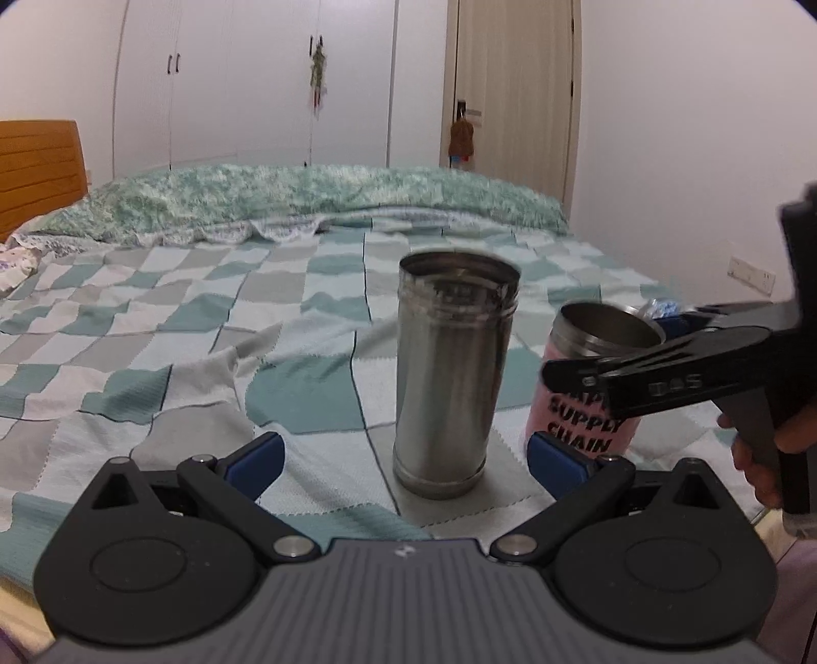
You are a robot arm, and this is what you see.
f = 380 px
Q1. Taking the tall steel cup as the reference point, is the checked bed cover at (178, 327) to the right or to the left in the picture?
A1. left

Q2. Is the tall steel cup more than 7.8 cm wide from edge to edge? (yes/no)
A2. no

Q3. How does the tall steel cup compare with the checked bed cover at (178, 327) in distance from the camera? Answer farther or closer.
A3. closer

